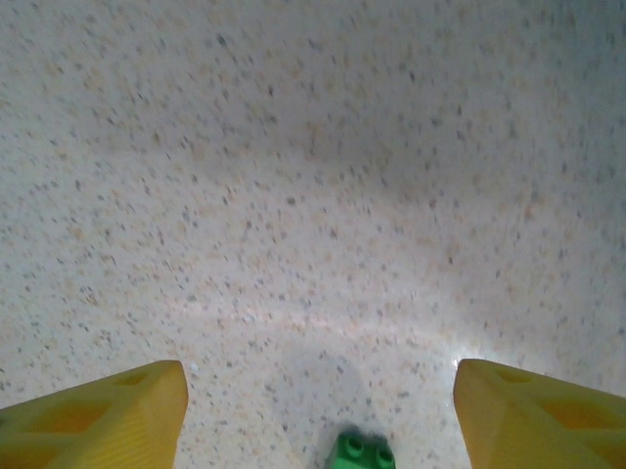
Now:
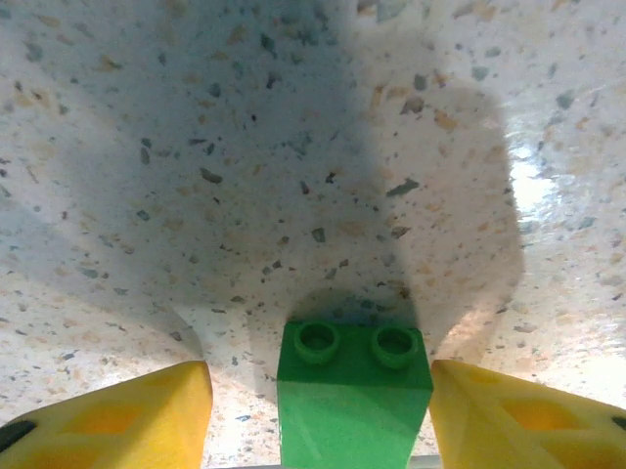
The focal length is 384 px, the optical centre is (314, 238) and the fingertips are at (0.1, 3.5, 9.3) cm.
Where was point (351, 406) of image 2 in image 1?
out of view
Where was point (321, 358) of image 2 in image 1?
[356, 454]
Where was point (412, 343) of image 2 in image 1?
[391, 460]
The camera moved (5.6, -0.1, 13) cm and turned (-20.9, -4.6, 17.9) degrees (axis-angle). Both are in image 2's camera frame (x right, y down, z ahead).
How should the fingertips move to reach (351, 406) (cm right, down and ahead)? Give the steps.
Match in image 1: out of view, so can't triangulate
Estimated depth: about 8.0 cm
Right of the camera = (x - centre x) * depth / focal length = (351 - 314) * 8.0 / 384 = 0.8 cm
Down from the camera = (y - centre y) * depth / focal length = (406 - 238) * 8.0 / 384 = 3.5 cm
Offset = (right, down, depth) - fingertips = (0.8, 3.5, 8.0) - (0.1, 3.5, 9.3) = (0.7, 0.0, -1.3) cm
Between the fingers? yes
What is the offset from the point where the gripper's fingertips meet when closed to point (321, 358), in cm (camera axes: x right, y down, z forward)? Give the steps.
Match in image 1: (356, 454)
Lens distortion: small
With the camera's turn undone = (356, 454) rotated by (20.9, 4.6, -17.9) degrees = (419, 274)
Parallax in x = 419 - 321 = 98 px
Pixels from centre = 419 - 314 = 105 px
Depth = (focal length * move right - pixels from centre * move ahead) / parallax = (384 * 5.6 - 105 * 13) / 98 = (2150.4 - 1365) / 98 = 785.4 / 98 = 8.0 cm
Right of the camera = (x - centre x) * depth / focal length = (321 - 314) * 8.0 / 384 = 0.1 cm
Down from the camera = (y - centre y) * depth / focal length = (358 - 238) * 8.0 / 384 = 2.5 cm
Offset = (right, down, depth) - fingertips = (0.1, 2.5, 8.0) - (0.1, 3.5, 9.3) = (0.0, -1.0, -1.3) cm
Between the fingers? maybe
